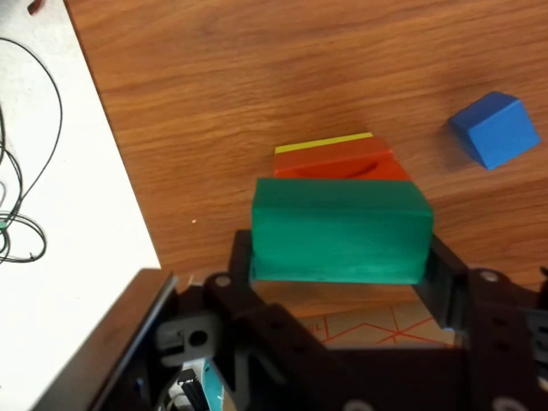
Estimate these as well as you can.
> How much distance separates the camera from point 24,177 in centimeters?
109.6
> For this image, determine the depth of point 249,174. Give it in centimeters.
27.8
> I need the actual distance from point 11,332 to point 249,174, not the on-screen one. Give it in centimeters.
137.8
